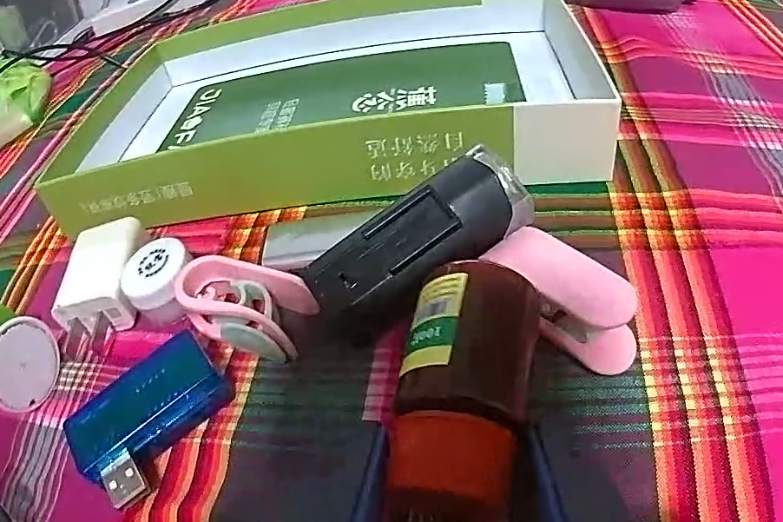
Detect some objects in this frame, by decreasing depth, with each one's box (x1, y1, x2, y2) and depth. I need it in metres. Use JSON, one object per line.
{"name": "white round container", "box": [121, 237, 190, 326], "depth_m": 0.155}
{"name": "pink clip", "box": [176, 254, 319, 316], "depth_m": 0.154}
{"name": "white power adapter", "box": [52, 217, 146, 333], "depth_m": 0.154}
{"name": "pink clip", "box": [174, 256, 298, 360], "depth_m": 0.143}
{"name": "black flashlight", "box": [299, 145, 535, 343], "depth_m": 0.141}
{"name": "blue USB device", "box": [64, 331, 233, 509], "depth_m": 0.132}
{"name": "pink clip", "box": [483, 227, 637, 375], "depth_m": 0.126}
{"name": "brown bottle", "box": [388, 261, 540, 517], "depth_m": 0.108}

